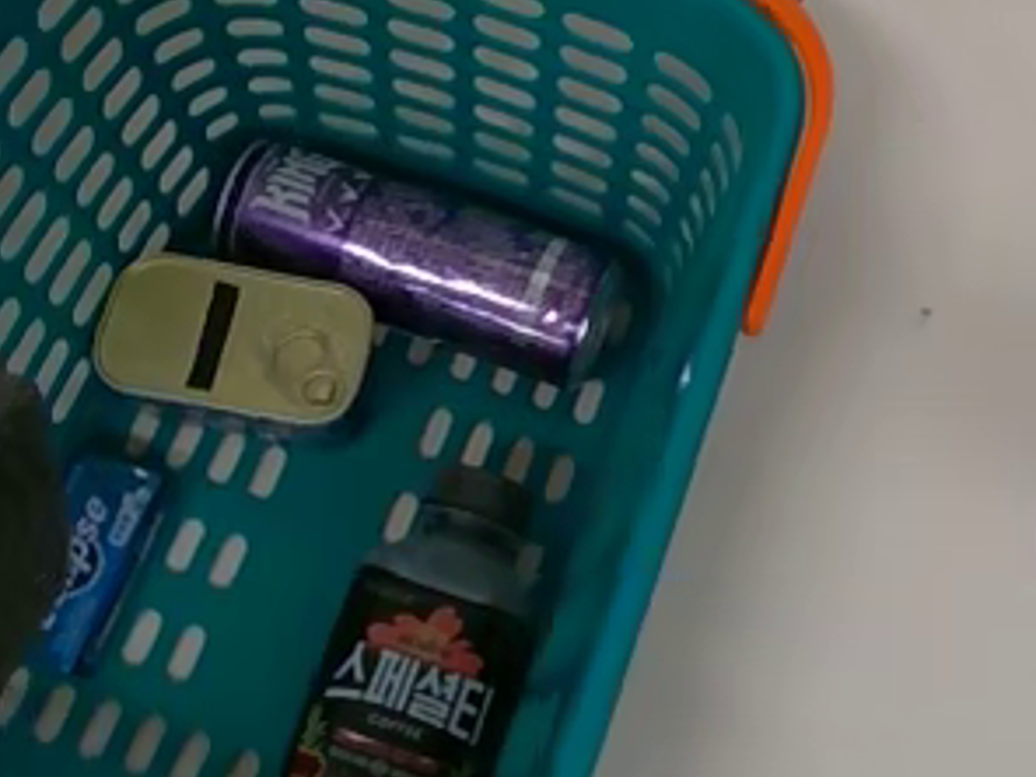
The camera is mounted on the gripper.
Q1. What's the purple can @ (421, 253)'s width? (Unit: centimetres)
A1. About 5.3 cm.

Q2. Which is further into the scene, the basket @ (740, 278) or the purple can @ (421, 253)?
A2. The purple can is further away.

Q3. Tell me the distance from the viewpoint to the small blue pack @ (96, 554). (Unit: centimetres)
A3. It's roughly 50.2 cm from the lens.

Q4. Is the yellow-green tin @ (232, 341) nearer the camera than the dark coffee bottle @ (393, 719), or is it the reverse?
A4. the dark coffee bottle

